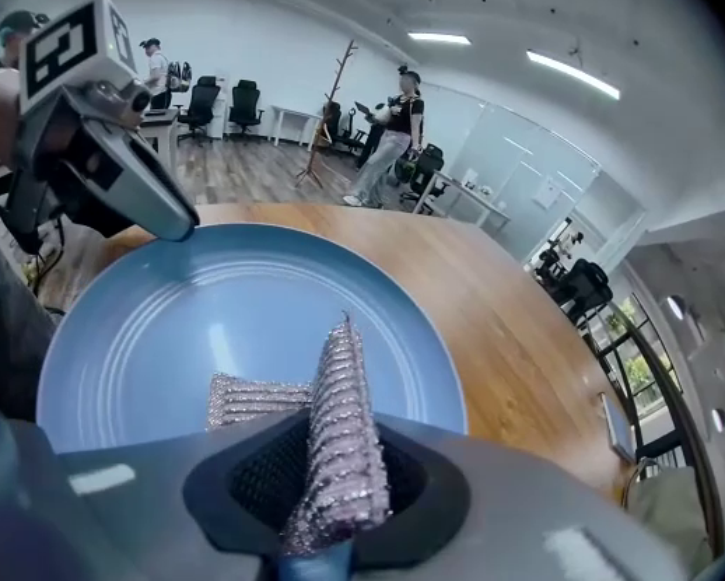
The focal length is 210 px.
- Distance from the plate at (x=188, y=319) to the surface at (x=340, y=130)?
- 5.3m or so.
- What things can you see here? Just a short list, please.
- Plate, sparkly pads, grippers, wooden table, office chairs, coat stand, people, ceiling lights
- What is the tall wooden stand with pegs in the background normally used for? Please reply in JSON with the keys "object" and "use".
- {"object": "coat stand", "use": "hanging coats, hats and bags"}
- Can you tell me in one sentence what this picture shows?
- A gripper holds a sparkly, ridged scouring pad over a blue plate on a wooden table, with another gripper nearby and people in an office behind.
